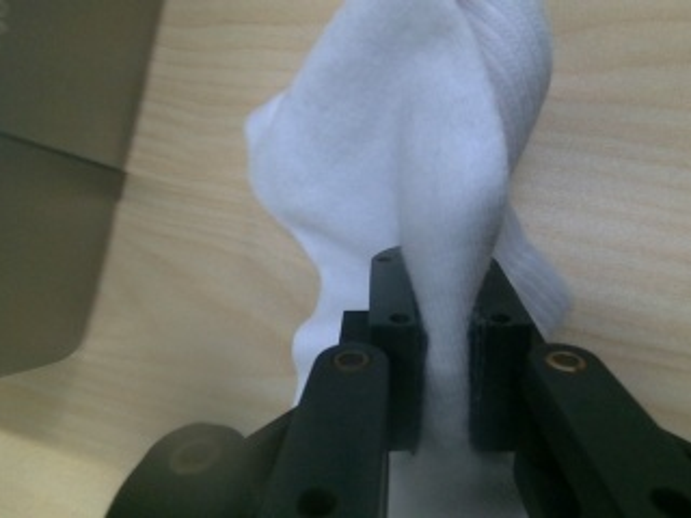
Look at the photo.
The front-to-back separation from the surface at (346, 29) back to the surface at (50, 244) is two inches.
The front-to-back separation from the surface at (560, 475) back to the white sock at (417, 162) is one inch.
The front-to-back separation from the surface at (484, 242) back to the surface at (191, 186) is three inches.
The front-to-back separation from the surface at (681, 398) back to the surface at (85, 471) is two inches.
